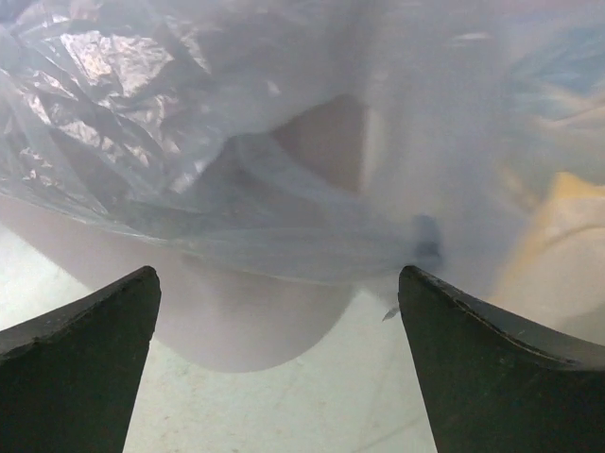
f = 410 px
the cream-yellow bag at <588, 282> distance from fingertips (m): 0.25
